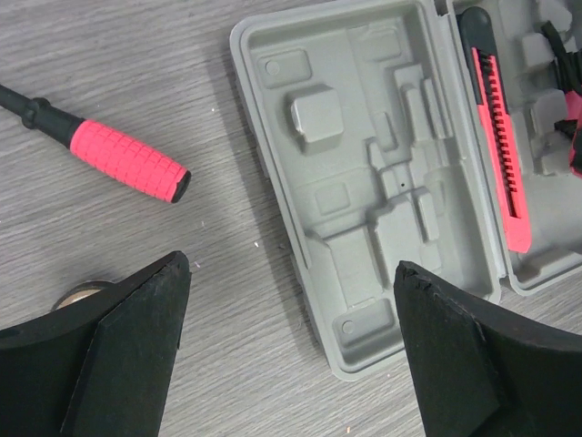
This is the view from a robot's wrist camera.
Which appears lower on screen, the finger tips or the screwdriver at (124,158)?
the finger tips
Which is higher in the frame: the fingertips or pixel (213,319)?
the fingertips
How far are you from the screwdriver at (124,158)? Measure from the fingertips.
0.099 m
